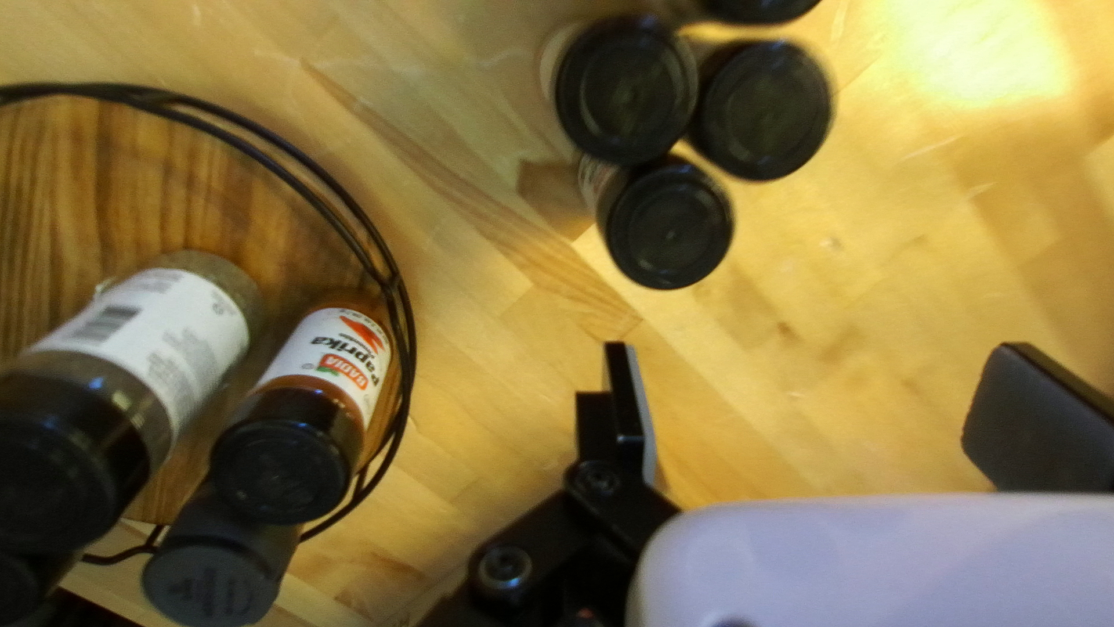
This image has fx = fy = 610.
Q: Is the black-lidded round jar at pixel x=763, y=110 small enough across to fit a 1 inch opening?
A: no
Q: From where this photo was taken, how far away is the black-lidded round jar at pixel x=763, y=110?
A: That's 7.5 inches.
Q: Taking depth into account, what's the distance between the labelled jar at pixel x=110, y=384 and the black-lidded round jar at pixel x=763, y=110?
A: ~8.5 inches
Q: distance camera the white label at pixel x=334, y=351
A: Roughly 9.2 inches from the viewpoint.
